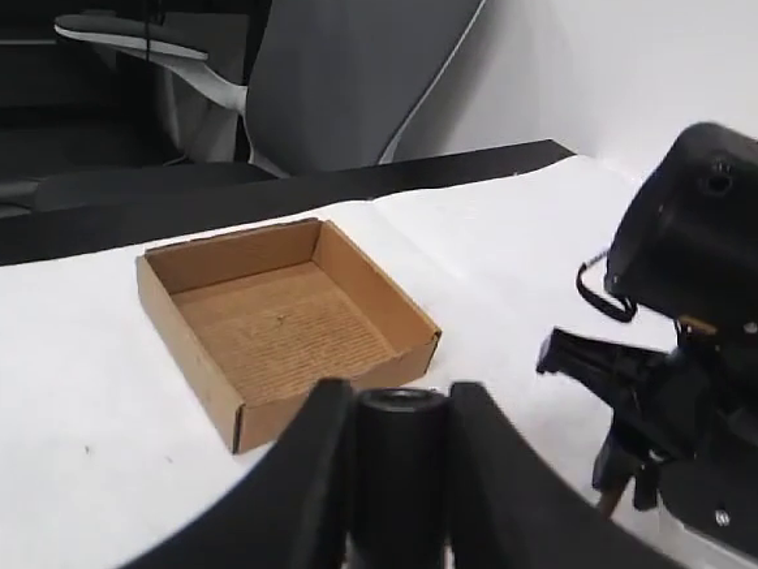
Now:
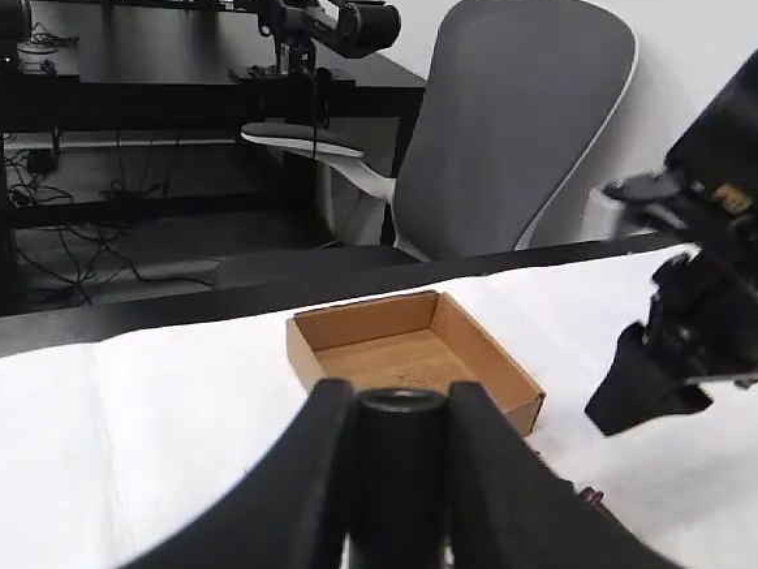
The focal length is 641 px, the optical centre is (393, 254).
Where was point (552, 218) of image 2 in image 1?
[416, 130]
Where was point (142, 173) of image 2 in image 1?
out of view
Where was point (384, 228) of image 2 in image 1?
[238, 142]
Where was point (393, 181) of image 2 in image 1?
[245, 89]
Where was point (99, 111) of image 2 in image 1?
out of view
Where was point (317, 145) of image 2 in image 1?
[151, 44]
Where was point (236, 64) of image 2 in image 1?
out of view
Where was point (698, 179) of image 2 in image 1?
moved
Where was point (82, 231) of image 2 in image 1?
out of view
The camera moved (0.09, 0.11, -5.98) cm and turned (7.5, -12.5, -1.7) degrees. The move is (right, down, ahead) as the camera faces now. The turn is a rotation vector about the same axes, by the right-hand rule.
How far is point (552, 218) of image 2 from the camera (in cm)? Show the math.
Match in image 1: (416, 130)
Lens distortion: small
With the camera's turn undone = (416, 130) rotated by (-7.5, 12.5, 1.7) degrees = (561, 216)
Shift in x = 561 - 552 = 9 px, too small to triangulate
Depth by eye ≈ 116.5 cm
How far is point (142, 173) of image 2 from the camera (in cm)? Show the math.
Match in image 1: out of view, so can't triangulate
Depth by eye ≈ 232.0 cm
